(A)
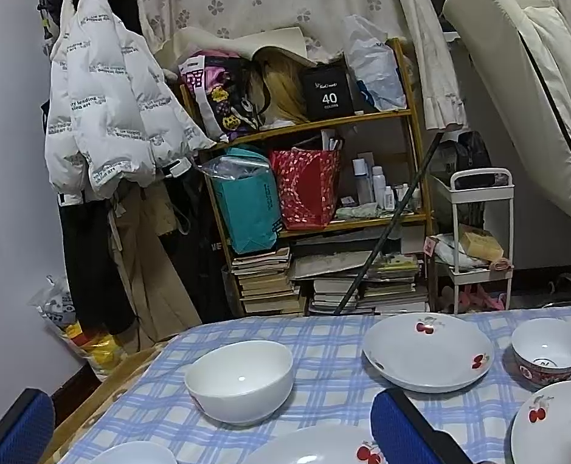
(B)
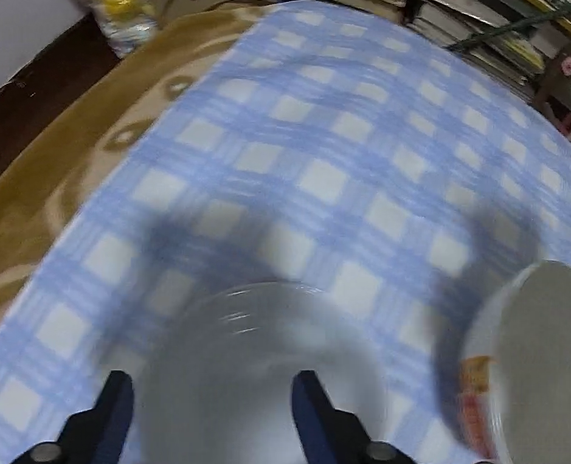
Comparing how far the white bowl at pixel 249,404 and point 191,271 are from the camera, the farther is point 191,271.
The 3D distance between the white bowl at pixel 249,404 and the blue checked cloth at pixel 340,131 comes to 8.0 in.
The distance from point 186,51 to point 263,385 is 13.1 in.
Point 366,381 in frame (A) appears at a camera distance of 17.9 in.
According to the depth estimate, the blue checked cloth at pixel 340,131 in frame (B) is 10.9 in from the camera.
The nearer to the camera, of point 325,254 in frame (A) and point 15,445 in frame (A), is point 15,445 in frame (A).
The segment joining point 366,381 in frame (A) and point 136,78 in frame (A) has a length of 38.0 in.
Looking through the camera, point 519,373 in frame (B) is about 6.1 in away.
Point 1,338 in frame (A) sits 35.8 in from the camera.
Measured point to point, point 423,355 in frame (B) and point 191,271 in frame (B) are 6.0 in apart.
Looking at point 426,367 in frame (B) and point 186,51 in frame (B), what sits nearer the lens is point 426,367 in frame (B).
